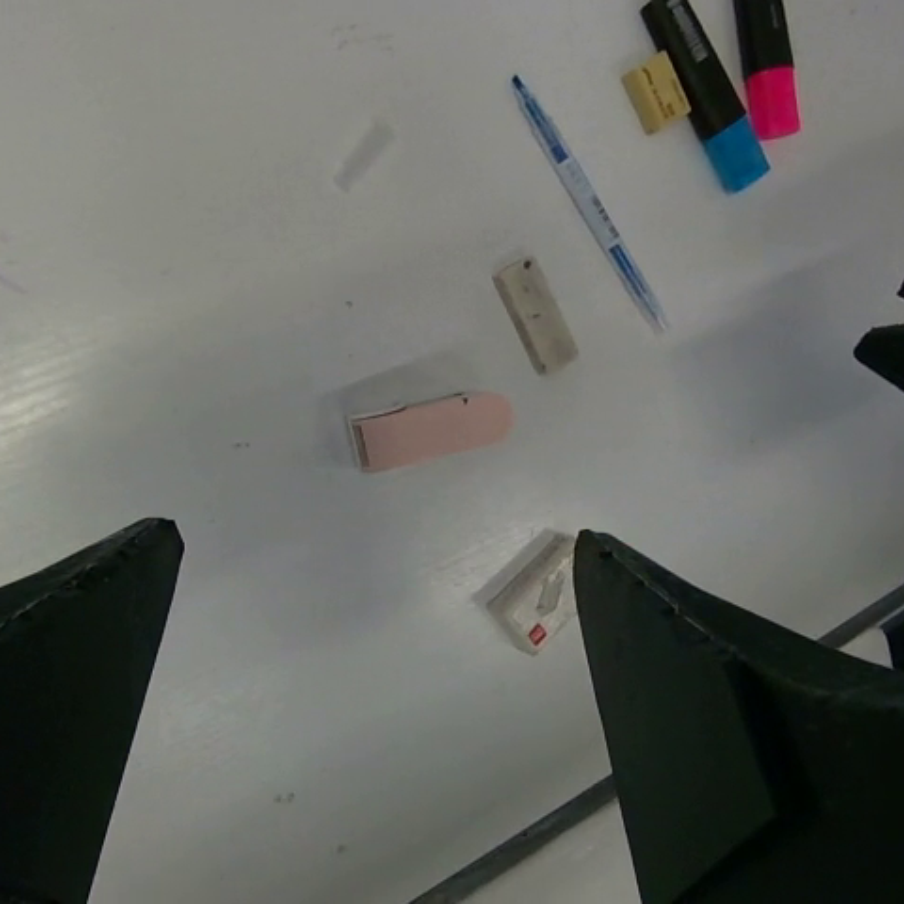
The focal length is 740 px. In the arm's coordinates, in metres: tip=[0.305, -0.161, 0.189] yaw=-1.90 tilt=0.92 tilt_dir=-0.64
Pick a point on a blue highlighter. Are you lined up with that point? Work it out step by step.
Blue highlighter: pixel (722, 123)
Going straight down, the gripper lands at: (234, 487)
Error right in the picture ≈ 0.242 m
Error up in the picture ≈ 0.183 m
Picture right, in the arm's axes = (cos(yaw), sin(yaw)) = (cos(-1.90), sin(-1.90)) = (-0.323, -0.946)
Picture up, in the arm's axes = (-sin(yaw), cos(yaw)) = (0.946, -0.323)
Move = error right × picture right + error up × picture up = 0.242 × (-0.323, -0.946) + 0.183 × (0.946, -0.323) = (0.095, -0.288) m
Target = tip + move = (0.305, -0.161) + (0.095, -0.288) = (0.400, -0.449) m
Distance to move = √(0.095² + (-0.288)²) = 0.303 m
Lined up (within 0.02 m)? 0.303 ≥ 0.02, so no
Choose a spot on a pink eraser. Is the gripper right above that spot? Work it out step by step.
Pink eraser: pixel (462, 422)
Going straight down, the gripper lands at: (234, 487)
Error right in the picture ≈ 0.089 m
Error up in the picture ≈ 0.028 m
Picture right, in the arm's axes = (cos(yaw), sin(yaw)) = (cos(-1.90), sin(-1.90)) = (-0.323, -0.946)
Picture up, in the arm's axes = (-sin(yaw), cos(yaw)) = (0.946, -0.323)
Move = error right × picture right + error up × picture up = 0.089 × (-0.323, -0.946) + 0.028 × (0.946, -0.323) = (-0.002, -0.093) m
Target = tip + move = (0.305, -0.161) + (-0.002, -0.093) = (0.303, -0.254) m
Distance to move = √((-0.002)² + (-0.093)²) = 0.093 m
Lined up (within 0.02 m)? 0.093 ≥ 0.02, so no
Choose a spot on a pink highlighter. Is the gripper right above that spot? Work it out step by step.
Pink highlighter: pixel (767, 55)
Going straight down, the gripper lands at: (234, 487)
Error right in the picture ≈ 0.270 m
Error up in the picture ≈ 0.223 m
Picture right, in the arm's axes = (cos(yaw), sin(yaw)) = (cos(-1.90), sin(-1.90)) = (-0.323, -0.946)
Picture up, in the arm's axes = (-sin(yaw), cos(yaw)) = (0.946, -0.323)
Move = error right × picture right + error up × picture up = 0.270 × (-0.323, -0.946) + 0.223 × (0.946, -0.323) = (0.124, -0.327) m
Target = tip + move = (0.305, -0.161) + (0.124, -0.327) = (0.429, -0.488) m
Distance to move = √(0.124² + (-0.327)²) = 0.350 m
Lined up (within 0.02 m)? 0.350 ≥ 0.02, so no
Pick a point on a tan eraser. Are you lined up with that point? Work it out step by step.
Tan eraser: pixel (654, 89)
Going straight down, the gripper lands at: (234, 487)
Error right in the picture ≈ 0.199 m
Error up in the picture ≈ 0.194 m
Picture right, in the arm's axes = (cos(yaw), sin(yaw)) = (cos(-1.90), sin(-1.90)) = (-0.323, -0.946)
Picture up, in the arm's axes = (-sin(yaw), cos(yaw)) = (0.946, -0.323)
Move = error right × picture right + error up × picture up = 0.199 × (-0.323, -0.946) + 0.194 × (0.946, -0.323) = (0.119, -0.251) m
Target = tip + move = (0.305, -0.161) + (0.119, -0.251) = (0.424, -0.412) m
Distance to move = √(0.119² + (-0.251)²) = 0.278 m
Lined up (within 0.02 m)? 0.278 ≥ 0.02, so no
